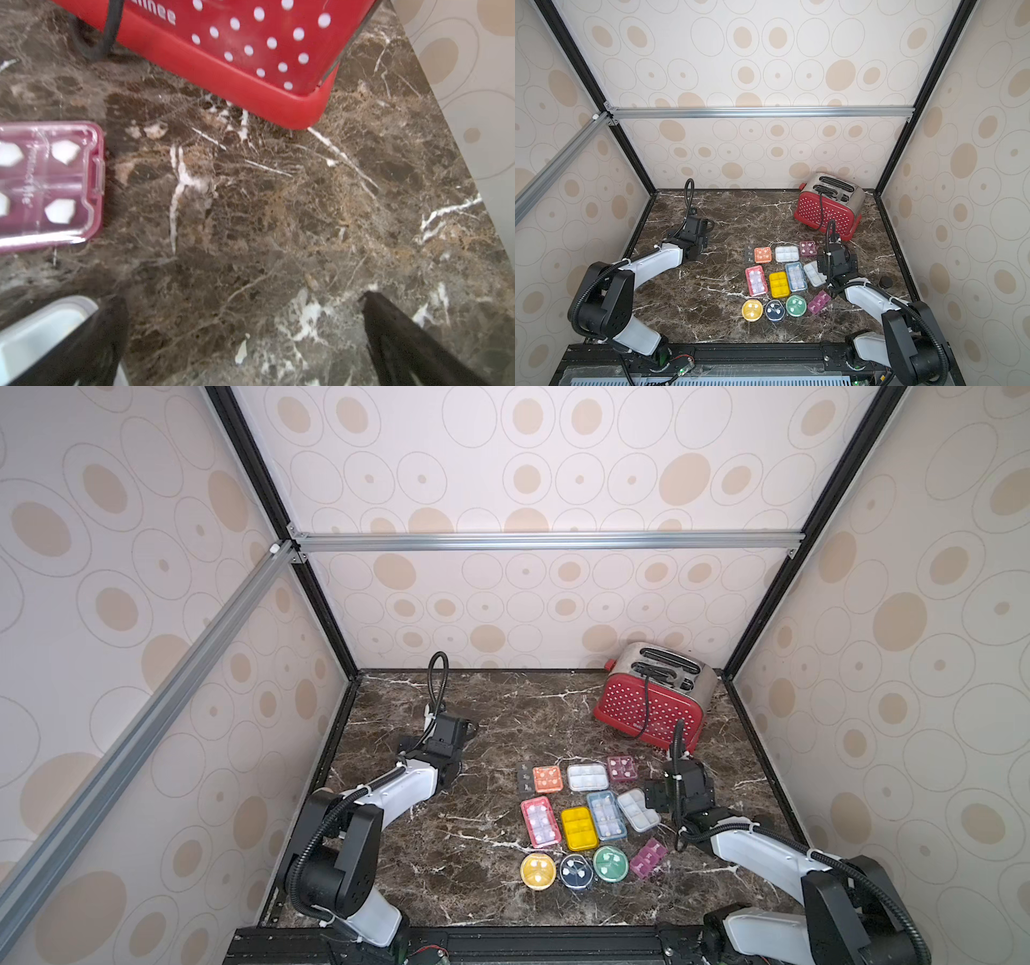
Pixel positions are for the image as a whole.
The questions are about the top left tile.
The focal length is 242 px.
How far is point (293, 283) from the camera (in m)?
0.165
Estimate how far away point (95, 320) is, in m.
0.078
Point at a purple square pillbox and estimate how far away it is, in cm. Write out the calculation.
Pixel: (23, 186)
Edge pixels: (17, 122), (22, 250)
Span in pixels = √((22 − 17)² + (250 − 122)²) = 128 px
True span ≈ 7.0 cm
Depth = focal length × true span / span in pixels = 242 × 7.0 / 128 = 13.2 cm
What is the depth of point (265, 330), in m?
0.150
